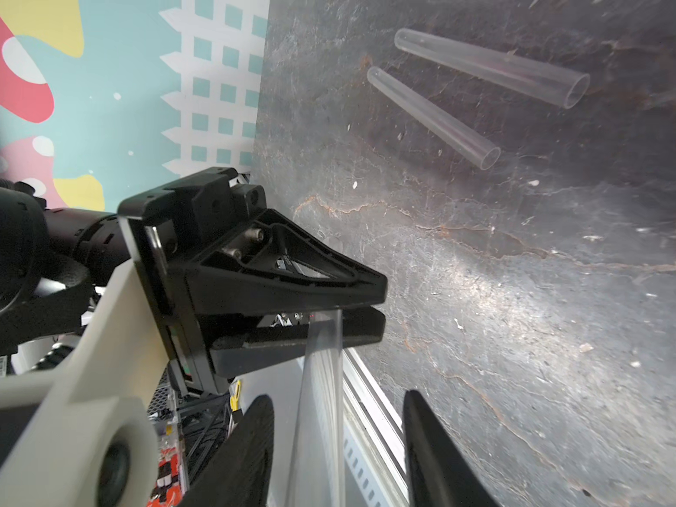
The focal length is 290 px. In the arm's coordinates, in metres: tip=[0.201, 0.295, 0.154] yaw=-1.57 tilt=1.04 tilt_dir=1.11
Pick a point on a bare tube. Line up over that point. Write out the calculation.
Bare tube: at (558, 85)
Going straight down, the gripper lands at: (537, 335)
Gap right in the picture: about 0.006 m
Gap up in the picture: about 0.131 m
Picture right, in the arm's axes = (cos(yaw), sin(yaw)) = (cos(-1.57), sin(-1.57)) = (0.001, -1.000)
Picture up, in the arm's axes = (-sin(yaw), cos(yaw)) = (1.000, 0.001)
Move = gap right * picture right + gap up * picture up = 0.006 * (0.001, -1.000) + 0.131 * (1.000, 0.001) = (0.131, -0.006) m
Goal = tip + move = (0.201, 0.295) + (0.131, -0.006) = (0.332, 0.289) m
Length of the move = sqrt(0.131^2 + (-0.006)^2) = 0.131 m
Lined up before moving (within 0.02 m)? 0.131 >= 0.02, so no
